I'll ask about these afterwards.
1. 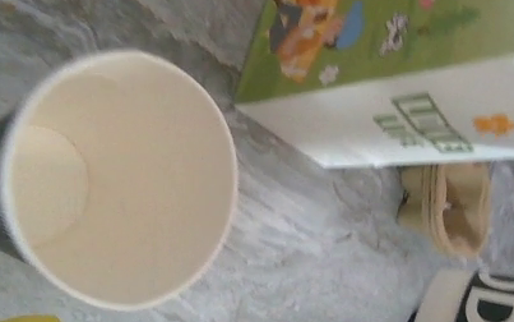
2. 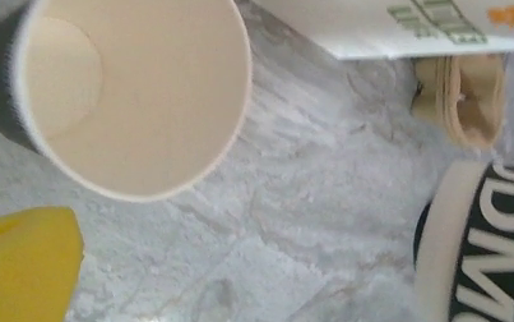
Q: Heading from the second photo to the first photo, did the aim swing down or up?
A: up
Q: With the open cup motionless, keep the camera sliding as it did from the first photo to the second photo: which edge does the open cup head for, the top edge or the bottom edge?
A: the top edge
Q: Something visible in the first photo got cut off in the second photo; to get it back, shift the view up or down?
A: up
